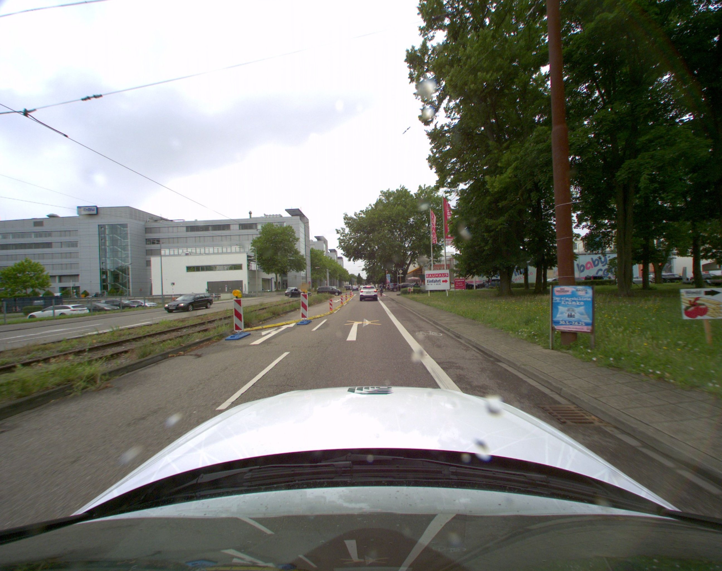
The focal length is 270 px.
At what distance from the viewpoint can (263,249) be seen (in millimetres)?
66169

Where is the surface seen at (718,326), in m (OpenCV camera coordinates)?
(7.76, 0.93, 5.95)

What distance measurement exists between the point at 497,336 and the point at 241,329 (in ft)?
25.5

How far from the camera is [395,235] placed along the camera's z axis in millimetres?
58940

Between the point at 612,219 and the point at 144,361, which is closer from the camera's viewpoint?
the point at 144,361

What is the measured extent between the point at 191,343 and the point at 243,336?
61.1 inches

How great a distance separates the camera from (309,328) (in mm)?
10786

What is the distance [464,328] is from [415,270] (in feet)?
214

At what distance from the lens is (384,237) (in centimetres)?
4658

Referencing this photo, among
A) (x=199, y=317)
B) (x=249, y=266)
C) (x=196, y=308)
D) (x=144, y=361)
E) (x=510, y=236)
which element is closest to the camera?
(x=144, y=361)

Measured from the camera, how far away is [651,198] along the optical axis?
18760 mm

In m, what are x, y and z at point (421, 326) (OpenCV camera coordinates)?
(2.00, 1.52, 9.73)

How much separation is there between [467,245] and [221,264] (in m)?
61.9

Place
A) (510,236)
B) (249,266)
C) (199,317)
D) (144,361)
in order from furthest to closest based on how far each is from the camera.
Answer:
1. (249,266)
2. (510,236)
3. (199,317)
4. (144,361)

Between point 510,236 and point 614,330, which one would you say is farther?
point 510,236

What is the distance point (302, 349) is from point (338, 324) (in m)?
3.96

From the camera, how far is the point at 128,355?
22.9ft

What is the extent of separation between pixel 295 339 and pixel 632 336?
7.81 meters

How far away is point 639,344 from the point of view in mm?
4940

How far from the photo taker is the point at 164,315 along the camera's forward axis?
20022mm

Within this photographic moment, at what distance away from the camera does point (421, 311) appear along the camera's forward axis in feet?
46.7

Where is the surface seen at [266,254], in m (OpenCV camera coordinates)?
(-23.90, -6.90, 64.71)

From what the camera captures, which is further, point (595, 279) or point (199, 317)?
point (595, 279)
